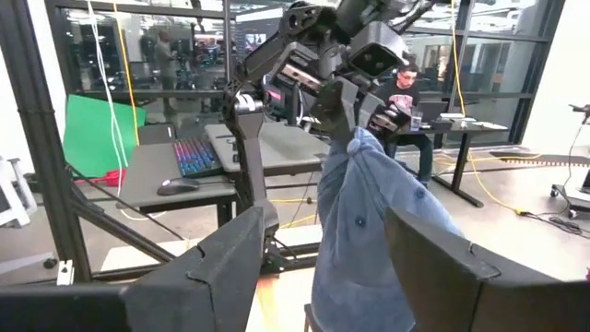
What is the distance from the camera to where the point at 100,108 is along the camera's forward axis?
123.27 inches

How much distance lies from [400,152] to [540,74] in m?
2.589

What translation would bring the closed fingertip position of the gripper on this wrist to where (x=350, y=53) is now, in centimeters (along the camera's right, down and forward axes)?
(4.7, -14.8, 23.6)

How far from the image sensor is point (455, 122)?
111.04 inches

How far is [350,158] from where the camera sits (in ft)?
0.907

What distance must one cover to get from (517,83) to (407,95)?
2.444m

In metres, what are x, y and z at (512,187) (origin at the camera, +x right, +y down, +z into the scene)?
(2.404, 0.250, 3.371)

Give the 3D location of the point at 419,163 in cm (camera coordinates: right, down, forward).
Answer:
(121.3, -2.0, 303.8)

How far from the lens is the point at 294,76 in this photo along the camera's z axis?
34.6 centimetres

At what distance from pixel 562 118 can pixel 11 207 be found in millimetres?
5873

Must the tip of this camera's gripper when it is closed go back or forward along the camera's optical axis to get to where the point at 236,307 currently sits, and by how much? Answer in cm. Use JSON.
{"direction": "back", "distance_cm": 3.5}

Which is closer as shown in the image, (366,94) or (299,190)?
(366,94)

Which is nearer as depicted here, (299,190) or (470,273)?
(470,273)

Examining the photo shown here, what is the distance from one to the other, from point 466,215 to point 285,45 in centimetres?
285.2

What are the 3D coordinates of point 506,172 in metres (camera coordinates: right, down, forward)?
(2.668, 0.094, 3.844)

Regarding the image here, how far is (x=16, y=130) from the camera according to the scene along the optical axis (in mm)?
2429

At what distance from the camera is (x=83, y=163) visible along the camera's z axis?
10.205ft

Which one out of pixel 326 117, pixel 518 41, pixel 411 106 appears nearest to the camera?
pixel 326 117

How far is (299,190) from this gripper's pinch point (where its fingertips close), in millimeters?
2961

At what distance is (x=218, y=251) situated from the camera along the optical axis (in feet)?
0.231

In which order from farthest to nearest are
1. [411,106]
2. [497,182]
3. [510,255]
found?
[497,182] > [411,106] > [510,255]

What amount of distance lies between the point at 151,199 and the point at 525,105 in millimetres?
5493

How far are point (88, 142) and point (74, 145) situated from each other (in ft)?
0.468

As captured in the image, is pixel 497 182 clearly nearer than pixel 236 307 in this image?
No

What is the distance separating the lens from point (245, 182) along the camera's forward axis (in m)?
0.666

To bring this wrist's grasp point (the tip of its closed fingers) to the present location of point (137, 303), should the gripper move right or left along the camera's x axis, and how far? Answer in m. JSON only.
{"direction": "left", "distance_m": 0.031}

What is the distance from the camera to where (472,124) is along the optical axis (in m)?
2.801
